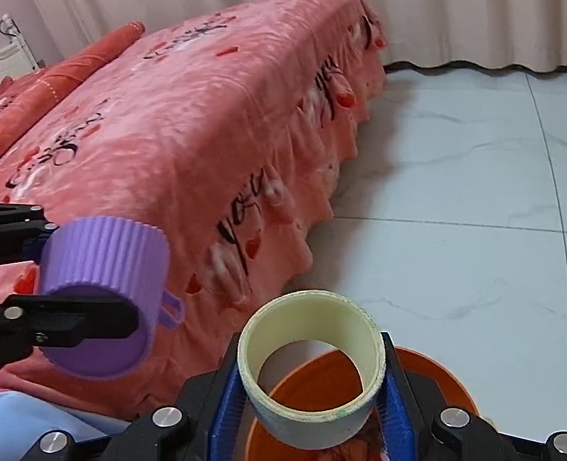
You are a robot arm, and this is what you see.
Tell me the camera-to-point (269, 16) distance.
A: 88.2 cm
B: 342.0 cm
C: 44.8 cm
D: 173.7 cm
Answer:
A
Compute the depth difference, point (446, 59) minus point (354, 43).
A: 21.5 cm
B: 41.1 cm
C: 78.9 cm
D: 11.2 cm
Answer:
B
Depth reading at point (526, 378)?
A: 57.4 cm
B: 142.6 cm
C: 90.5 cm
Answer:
A
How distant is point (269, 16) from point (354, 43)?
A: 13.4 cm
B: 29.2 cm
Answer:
B
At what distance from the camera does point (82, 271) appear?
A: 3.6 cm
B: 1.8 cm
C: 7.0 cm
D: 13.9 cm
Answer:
D
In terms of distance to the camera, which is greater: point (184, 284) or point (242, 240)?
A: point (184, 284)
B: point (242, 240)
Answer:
B
